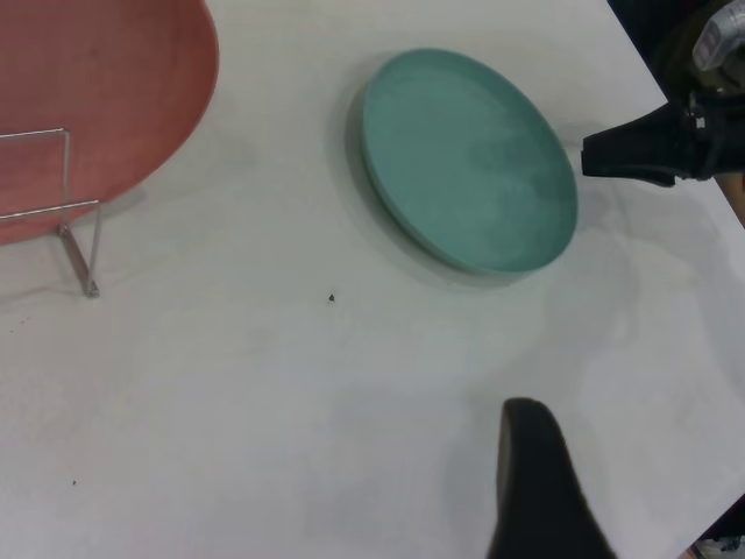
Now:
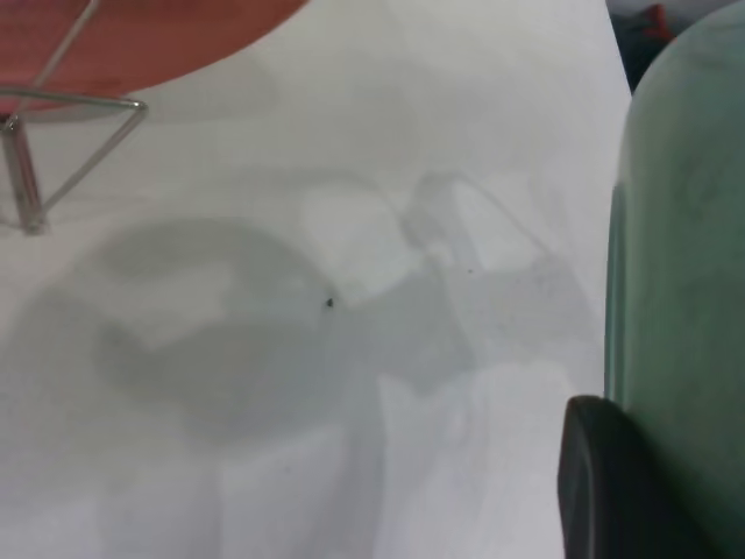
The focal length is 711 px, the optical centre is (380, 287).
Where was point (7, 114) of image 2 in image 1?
[58, 225]
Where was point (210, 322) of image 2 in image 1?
[232, 330]
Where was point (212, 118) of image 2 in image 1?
[207, 186]
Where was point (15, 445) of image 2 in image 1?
[107, 434]
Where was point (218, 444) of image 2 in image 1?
[254, 414]
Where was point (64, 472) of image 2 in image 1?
[143, 447]
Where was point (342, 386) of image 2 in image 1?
[352, 358]
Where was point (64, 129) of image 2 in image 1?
[101, 224]
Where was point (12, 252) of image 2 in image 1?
[81, 312]
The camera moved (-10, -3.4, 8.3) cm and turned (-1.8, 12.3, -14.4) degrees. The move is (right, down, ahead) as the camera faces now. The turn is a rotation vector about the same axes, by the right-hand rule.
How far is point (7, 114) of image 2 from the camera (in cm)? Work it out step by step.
Same point in image 1: (58, 225)
Lens distortion: small
Corrected for the turn = (58, 225) rotated by (1.8, -12.3, 14.4) degrees = (-116, 83)
Parallax in x = -116 − 7 = -123 px
Pixels from centre = -116 − 380 = -496 px
Depth = (focal length × move right − pixels from centre × move ahead) / parallax = (711 × (-10) − (-496) × 8.3) / (-123) = (-7110 − (-4116.8)) / (-123) = -2993.2 / (-123) = 24.3 cm
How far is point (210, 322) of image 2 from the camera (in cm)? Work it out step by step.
Same point in image 1: (232, 330)
Lens distortion: small
Corrected for the turn = (232, 330) rotated by (1.8, -12.3, 14.4) degrees = (61, 249)
Parallax in x = 61 − 210 = -149 px
Pixels from centre = 61 − 380 = -319 px
Depth = (focal length × move right − pixels from centre × move ahead) / parallax = (711 × (-10) − (-319) × 8.3) / (-149) = (-7110 − (-2647.7)) / (-149) = -4462.3 / (-149) = 29.9 cm
